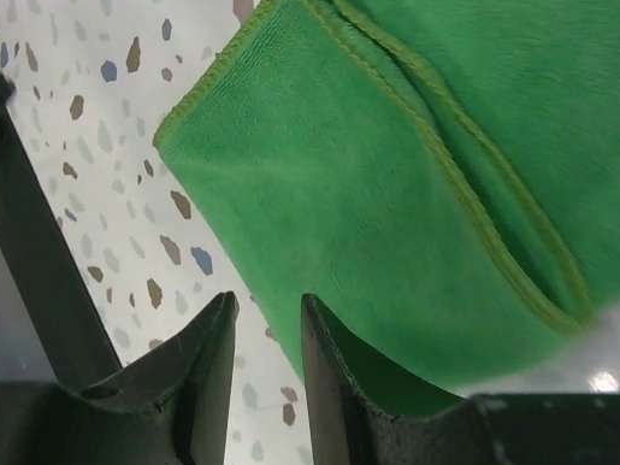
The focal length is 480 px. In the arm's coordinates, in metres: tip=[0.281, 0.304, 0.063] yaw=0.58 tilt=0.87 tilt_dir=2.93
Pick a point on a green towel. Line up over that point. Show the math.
Green towel: pixel (409, 147)
Where the gripper would land: (341, 268)
Error right in the picture ~ 0.023 m
Error up in the picture ~ 0.047 m
Picture right, in the arm's axes = (cos(yaw), sin(yaw)) = (cos(0.58), sin(0.58)) = (0.836, 0.548)
Picture up, in the arm's axes = (-sin(yaw), cos(yaw)) = (-0.548, 0.836)
Move = error right * picture right + error up * picture up = 0.023 * (0.836, 0.548) + 0.047 * (-0.548, 0.836) = (-0.007, 0.052) m
Target = tip + move = (0.281, 0.304) + (-0.007, 0.052) = (0.274, 0.356) m
Distance to move = sqrt((-0.007)**2 + 0.052**2) = 0.052 m
Lined up before moving (within 0.02 m)? 0.052 >= 0.02, so no
